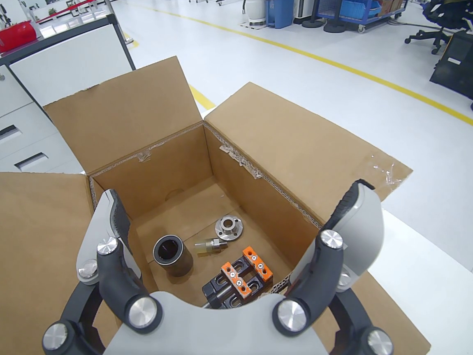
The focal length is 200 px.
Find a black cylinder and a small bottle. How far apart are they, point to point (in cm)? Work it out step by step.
Black cylinder: at (165, 254), depth ≈ 35.1 cm
Small bottle: at (213, 244), depth ≈ 37.5 cm
Gap across the image ≈ 8.1 cm
Depth gap = 37.5 − 35.1 = 2.4 cm
Distance = √(gap across the image² + depth gap²) = √(8.1² + 2.4²) = 8.4 cm
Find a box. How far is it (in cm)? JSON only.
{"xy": [264, 160], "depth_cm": 28.9}
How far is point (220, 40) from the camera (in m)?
2.88
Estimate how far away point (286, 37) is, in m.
2.71
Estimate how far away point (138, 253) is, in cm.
38.5
